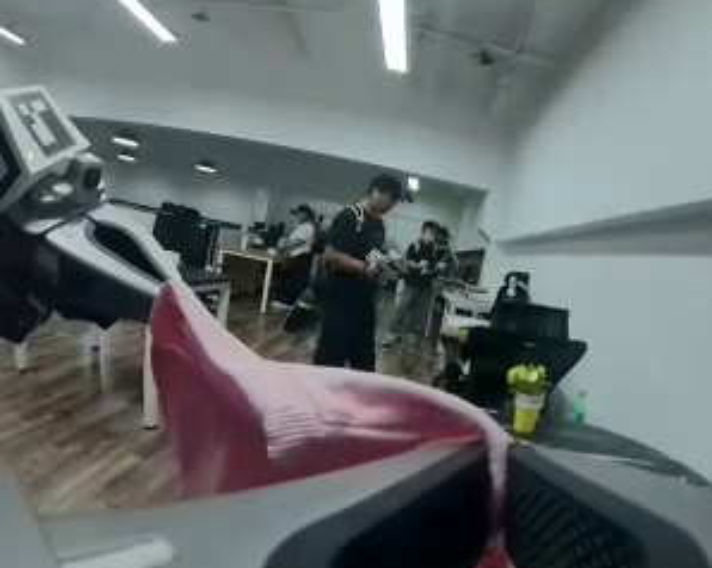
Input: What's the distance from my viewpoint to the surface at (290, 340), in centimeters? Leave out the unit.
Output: 405.1
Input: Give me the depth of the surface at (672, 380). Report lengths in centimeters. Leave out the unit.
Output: 94.2
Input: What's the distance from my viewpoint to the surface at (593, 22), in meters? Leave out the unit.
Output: 1.858
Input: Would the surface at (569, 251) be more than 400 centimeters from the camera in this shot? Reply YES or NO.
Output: NO
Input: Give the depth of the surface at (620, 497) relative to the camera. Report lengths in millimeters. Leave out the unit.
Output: 57
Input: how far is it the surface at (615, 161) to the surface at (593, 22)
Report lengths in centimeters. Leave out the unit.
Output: 146.2
